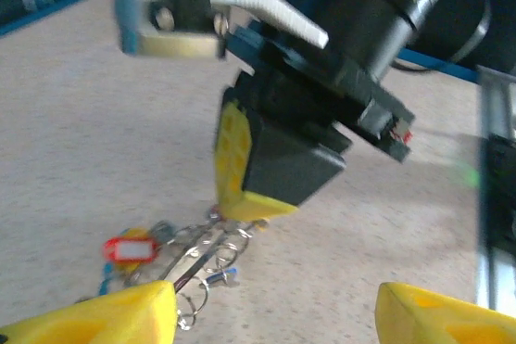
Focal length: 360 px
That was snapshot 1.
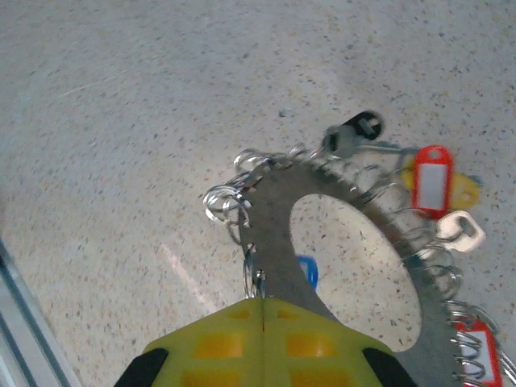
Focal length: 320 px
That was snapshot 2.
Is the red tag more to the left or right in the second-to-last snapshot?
left
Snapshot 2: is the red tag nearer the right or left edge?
right
